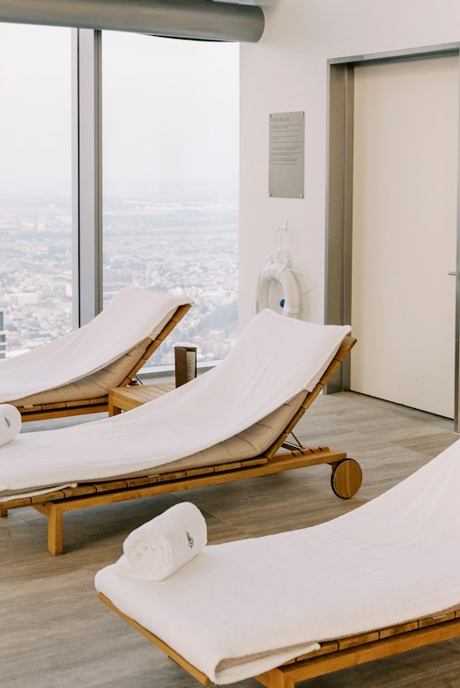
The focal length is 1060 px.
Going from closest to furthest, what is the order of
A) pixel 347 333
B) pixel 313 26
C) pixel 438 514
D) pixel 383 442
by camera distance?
1. pixel 438 514
2. pixel 347 333
3. pixel 383 442
4. pixel 313 26

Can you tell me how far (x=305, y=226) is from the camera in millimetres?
7252

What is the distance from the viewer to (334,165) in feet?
22.7

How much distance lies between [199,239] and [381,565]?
5.04 meters

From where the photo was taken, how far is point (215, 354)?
8.11m

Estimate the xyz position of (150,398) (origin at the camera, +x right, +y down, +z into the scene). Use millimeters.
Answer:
(-408, 272, 5494)

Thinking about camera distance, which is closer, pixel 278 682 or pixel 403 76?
pixel 278 682

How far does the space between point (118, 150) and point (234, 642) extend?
210 inches

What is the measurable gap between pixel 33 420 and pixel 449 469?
2.74 metres

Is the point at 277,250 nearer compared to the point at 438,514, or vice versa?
the point at 438,514

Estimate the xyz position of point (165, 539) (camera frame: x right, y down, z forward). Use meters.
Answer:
(-0.18, 0.53, 2.99)

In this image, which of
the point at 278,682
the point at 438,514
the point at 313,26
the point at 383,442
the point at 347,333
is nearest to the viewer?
the point at 278,682

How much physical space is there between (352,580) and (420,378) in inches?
144

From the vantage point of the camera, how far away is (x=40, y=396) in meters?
5.56

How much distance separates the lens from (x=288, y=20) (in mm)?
7194

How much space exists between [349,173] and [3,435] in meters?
3.44

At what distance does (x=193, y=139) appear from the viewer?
25.7 ft

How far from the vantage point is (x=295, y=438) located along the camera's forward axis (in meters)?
4.92

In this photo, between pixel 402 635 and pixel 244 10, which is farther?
pixel 244 10

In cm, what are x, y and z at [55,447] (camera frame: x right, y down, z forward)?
(-72, 42, 448)

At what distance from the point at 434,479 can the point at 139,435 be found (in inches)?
58.9

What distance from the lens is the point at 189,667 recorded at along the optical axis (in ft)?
8.98

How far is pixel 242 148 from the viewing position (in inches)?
309
